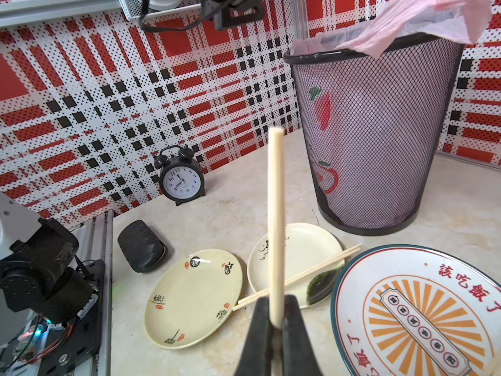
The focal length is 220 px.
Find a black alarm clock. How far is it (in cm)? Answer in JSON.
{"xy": [181, 181], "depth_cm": 55.4}
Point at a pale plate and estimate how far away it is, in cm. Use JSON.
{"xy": [194, 296], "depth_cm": 35.2}
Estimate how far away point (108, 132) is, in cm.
56.4
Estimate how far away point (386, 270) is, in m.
0.316
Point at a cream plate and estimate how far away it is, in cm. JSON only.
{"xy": [312, 246], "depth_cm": 38.1}
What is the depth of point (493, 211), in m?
0.369
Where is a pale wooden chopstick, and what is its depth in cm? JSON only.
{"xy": [350, 251], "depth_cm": 33.8}
